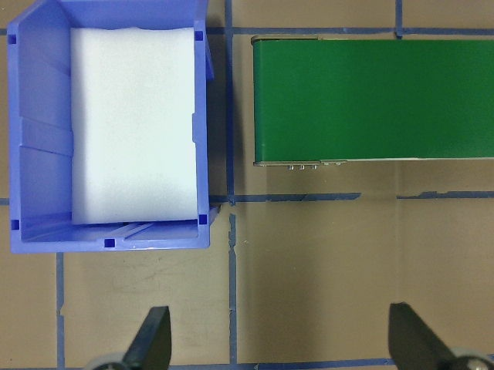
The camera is 0.502 m above the table.
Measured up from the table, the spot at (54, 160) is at 0.078 m.
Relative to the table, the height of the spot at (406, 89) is 0.068 m.
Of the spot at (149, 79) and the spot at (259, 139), the spot at (259, 139) is higher.
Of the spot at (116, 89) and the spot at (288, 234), the spot at (116, 89) is higher.
